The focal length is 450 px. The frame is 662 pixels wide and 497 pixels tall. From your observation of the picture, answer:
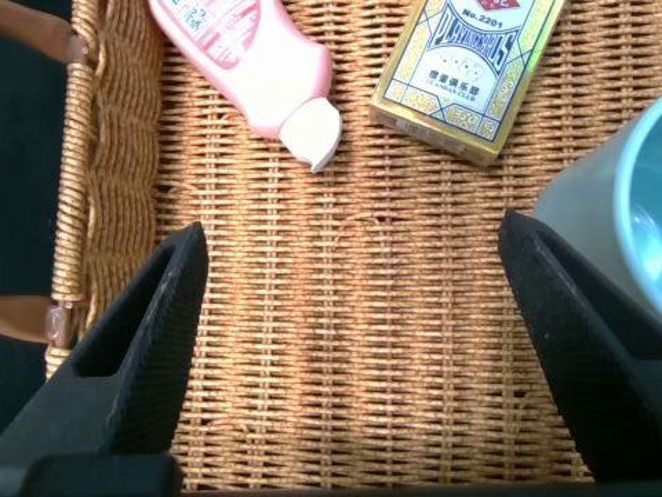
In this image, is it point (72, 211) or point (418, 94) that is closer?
point (72, 211)

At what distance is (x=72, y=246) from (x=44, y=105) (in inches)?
4.98

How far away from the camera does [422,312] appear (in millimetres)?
213

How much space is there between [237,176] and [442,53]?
0.114 meters

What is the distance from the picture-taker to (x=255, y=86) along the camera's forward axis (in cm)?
19.8

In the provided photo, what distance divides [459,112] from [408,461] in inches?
6.36

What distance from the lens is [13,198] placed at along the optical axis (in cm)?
23.6

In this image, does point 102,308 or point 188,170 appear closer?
point 102,308

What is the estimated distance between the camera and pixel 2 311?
0.464ft

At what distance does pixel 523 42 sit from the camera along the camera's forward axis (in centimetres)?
20.4

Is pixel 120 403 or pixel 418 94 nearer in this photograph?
pixel 120 403

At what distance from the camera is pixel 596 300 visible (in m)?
0.093

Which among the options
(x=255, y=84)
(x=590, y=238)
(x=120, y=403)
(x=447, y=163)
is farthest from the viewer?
(x=447, y=163)

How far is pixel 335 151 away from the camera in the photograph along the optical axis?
0.224 metres

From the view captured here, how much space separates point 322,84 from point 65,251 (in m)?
0.128

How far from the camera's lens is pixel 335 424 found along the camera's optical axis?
210 mm

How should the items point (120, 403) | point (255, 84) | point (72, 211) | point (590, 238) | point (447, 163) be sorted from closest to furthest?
point (120, 403), point (590, 238), point (72, 211), point (255, 84), point (447, 163)

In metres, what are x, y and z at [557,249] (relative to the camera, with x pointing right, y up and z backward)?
(0.052, 0.000, -0.104)

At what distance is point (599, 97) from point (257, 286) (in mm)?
189

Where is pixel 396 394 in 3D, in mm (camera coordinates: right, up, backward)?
(31, -68, -210)

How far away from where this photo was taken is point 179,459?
213 millimetres

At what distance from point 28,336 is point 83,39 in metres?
0.115

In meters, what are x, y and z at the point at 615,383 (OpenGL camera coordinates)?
(0.049, -0.023, -0.078)
